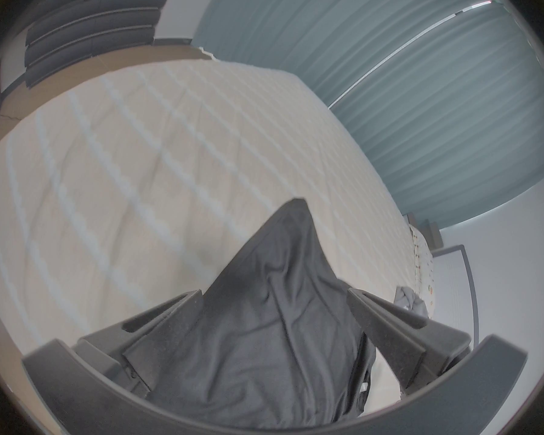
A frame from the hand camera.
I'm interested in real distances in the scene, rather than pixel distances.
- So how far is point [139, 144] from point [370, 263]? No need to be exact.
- 0.63 m
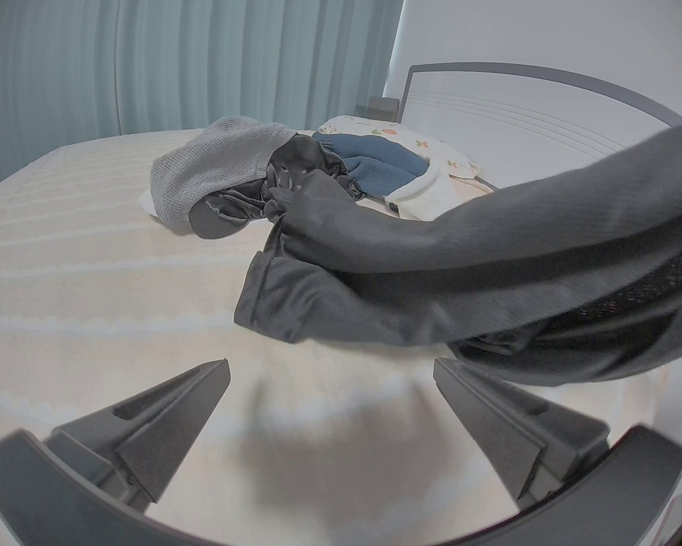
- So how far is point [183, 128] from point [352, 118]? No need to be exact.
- 1.02 m
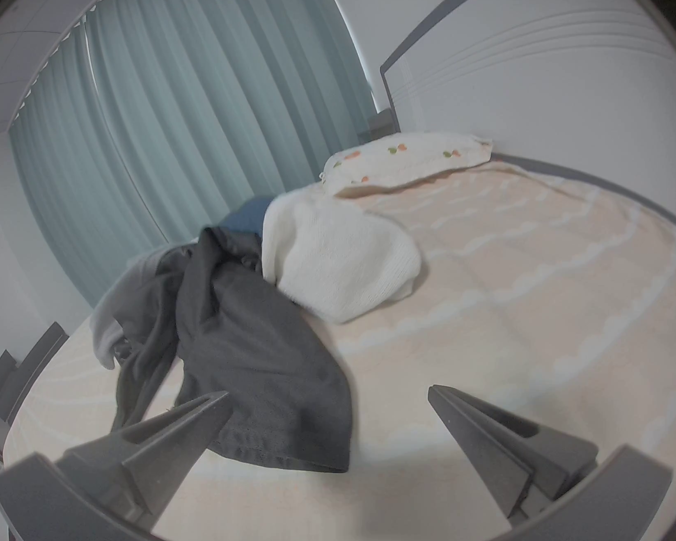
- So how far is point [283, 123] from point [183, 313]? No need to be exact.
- 1.34 m
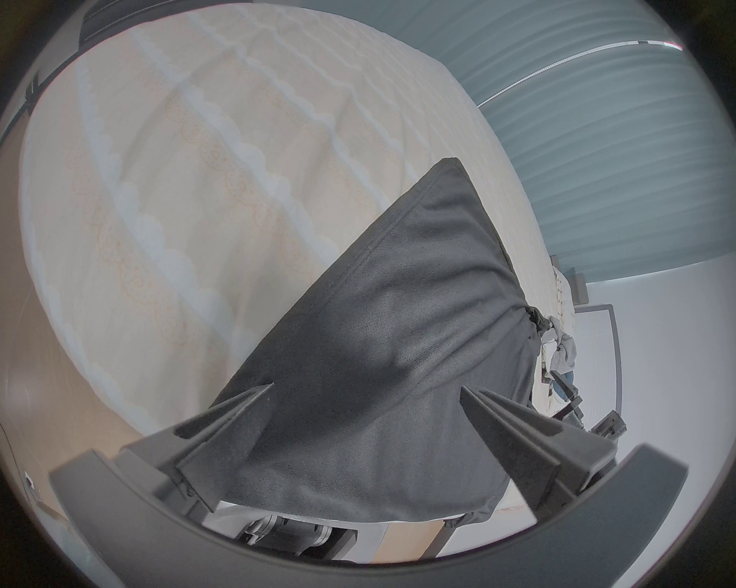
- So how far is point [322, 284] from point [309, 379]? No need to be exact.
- 0.06 m
